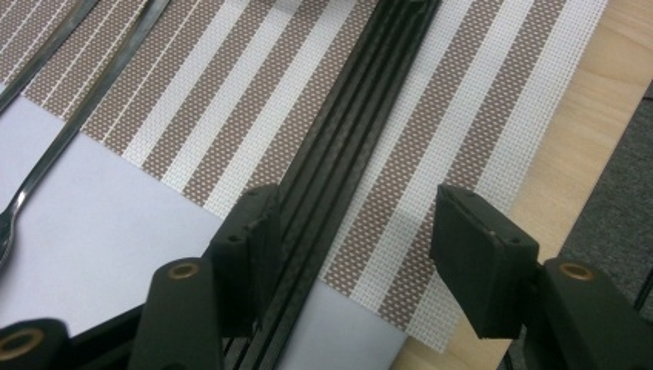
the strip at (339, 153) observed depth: 132 millimetres
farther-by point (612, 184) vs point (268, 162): 597 millimetres
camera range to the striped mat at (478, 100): 135 millimetres
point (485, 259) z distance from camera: 72 millimetres
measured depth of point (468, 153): 131 millimetres
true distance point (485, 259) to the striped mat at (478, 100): 85 millimetres
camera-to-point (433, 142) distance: 134 millimetres
